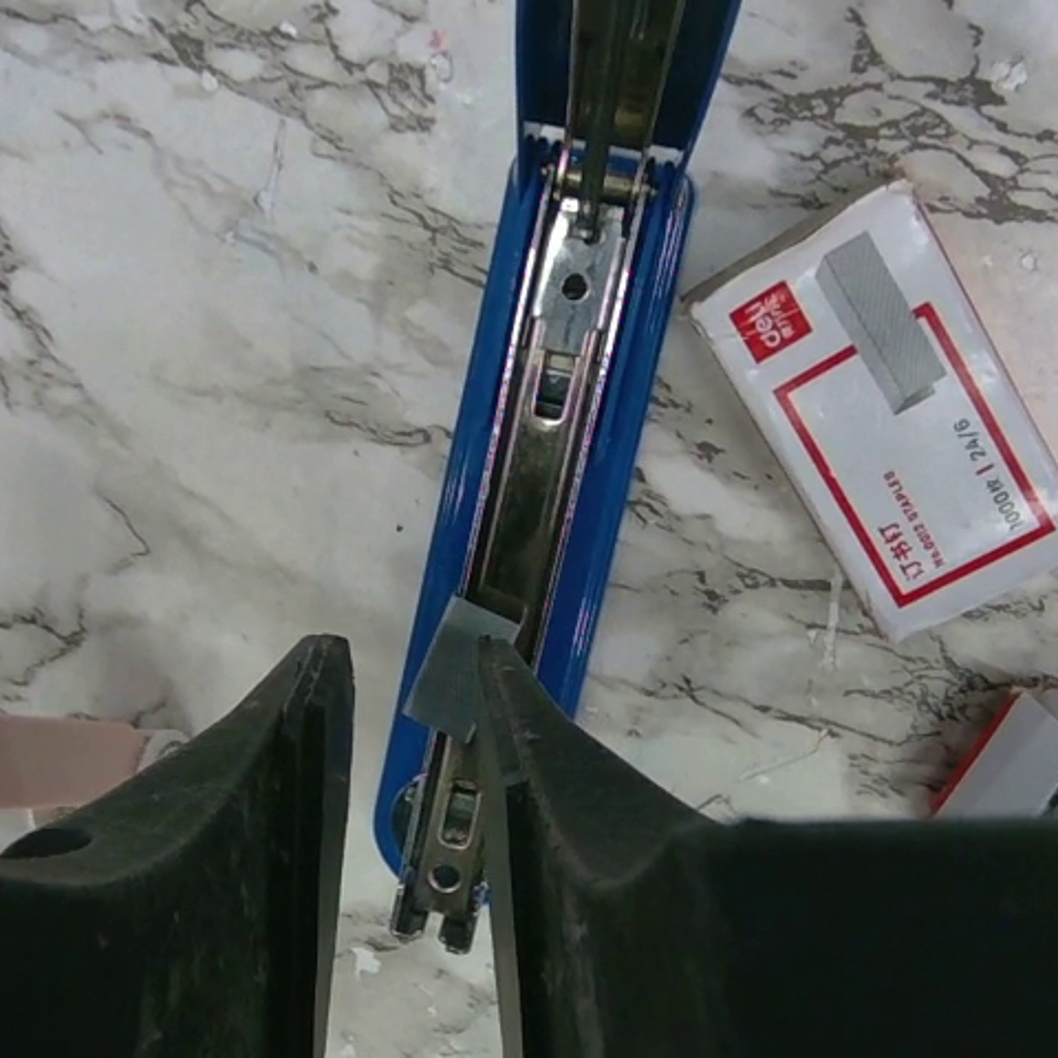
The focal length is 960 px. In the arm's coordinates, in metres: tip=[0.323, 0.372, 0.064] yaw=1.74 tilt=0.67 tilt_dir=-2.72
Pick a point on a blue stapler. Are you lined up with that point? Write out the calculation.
Blue stapler: at (616, 56)
Where the gripper would land, going straight down: (429, 627)
Gap right in the image ~ 0.030 m
Gap up in the image ~ 0.081 m
Image right, in the arm's axes = (cos(yaw), sin(yaw)) = (cos(1.74), sin(1.74)) = (-0.168, 0.986)
Image up, in the arm's axes = (-sin(yaw), cos(yaw)) = (-0.986, -0.168)
Move = gap right * image right + gap up * image up = 0.030 * (-0.168, 0.986) + 0.081 * (-0.986, -0.168) = (-0.085, 0.016) m
Target = tip + move = (0.323, 0.372) + (-0.085, 0.016) = (0.238, 0.388) m
Length of the move = sqrt((-0.085)**2 + 0.016**2) = 0.086 m
Lined up (within 0.02 m)? 0.086 >= 0.02, so no
